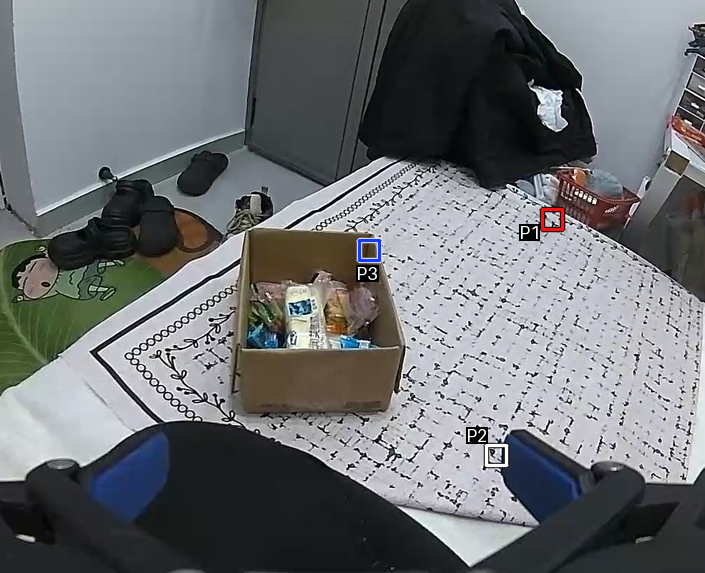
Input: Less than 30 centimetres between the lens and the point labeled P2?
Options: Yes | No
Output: No
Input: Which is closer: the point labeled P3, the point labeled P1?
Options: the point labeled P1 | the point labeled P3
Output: the point labeled P3
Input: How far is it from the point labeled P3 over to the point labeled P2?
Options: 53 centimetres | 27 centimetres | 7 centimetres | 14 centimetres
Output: 27 centimetres
